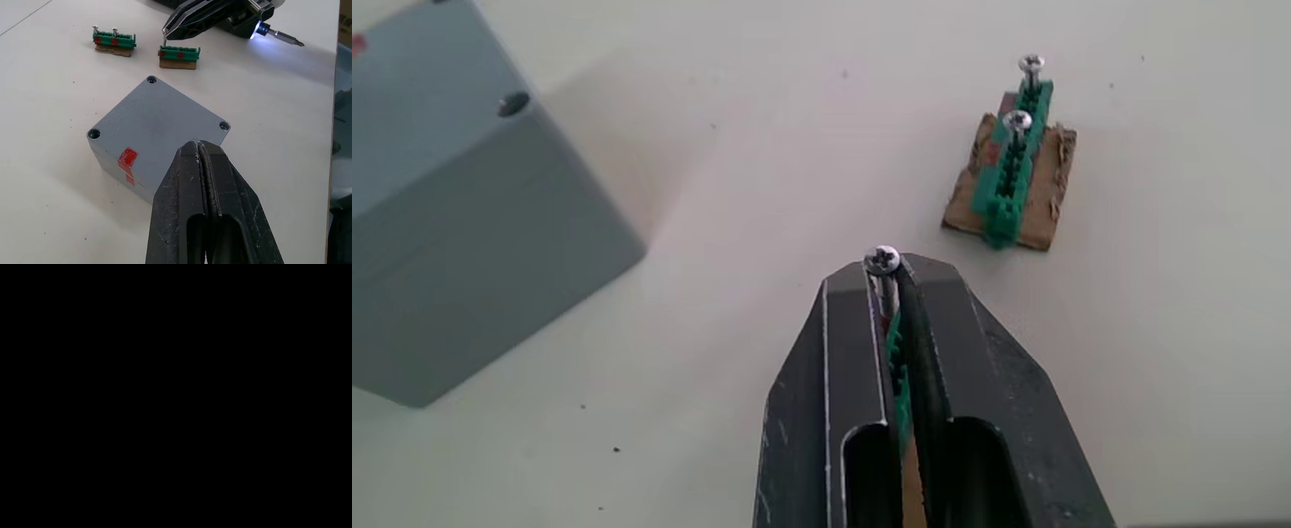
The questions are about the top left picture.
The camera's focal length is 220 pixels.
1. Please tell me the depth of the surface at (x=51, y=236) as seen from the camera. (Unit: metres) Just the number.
0.159
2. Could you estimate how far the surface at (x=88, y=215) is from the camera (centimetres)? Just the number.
16.8
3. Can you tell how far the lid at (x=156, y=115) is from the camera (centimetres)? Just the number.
15.6
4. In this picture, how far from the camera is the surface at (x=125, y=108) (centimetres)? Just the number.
15.5
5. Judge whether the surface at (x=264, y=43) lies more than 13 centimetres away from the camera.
Yep.
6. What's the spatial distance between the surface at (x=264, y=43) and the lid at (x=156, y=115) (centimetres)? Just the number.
23.8
